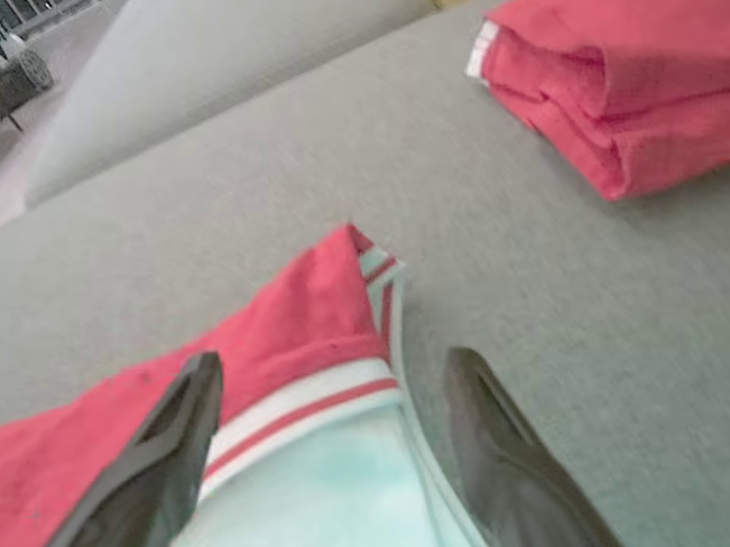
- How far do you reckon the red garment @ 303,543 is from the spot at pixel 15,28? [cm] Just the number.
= 466
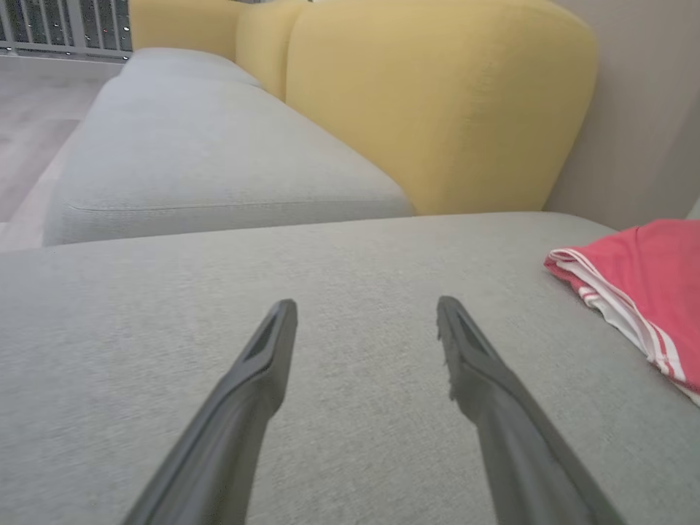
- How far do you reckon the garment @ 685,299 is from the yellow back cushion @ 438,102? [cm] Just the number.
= 49
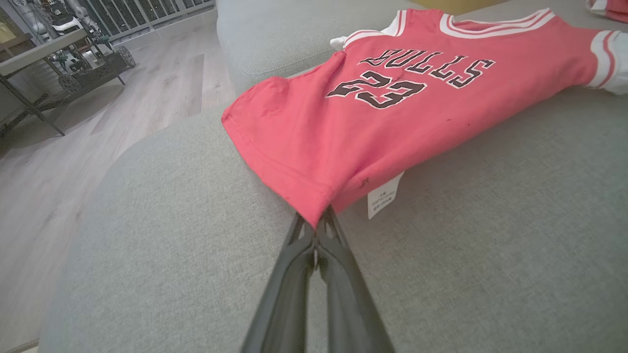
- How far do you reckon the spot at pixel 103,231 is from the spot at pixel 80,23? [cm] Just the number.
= 290
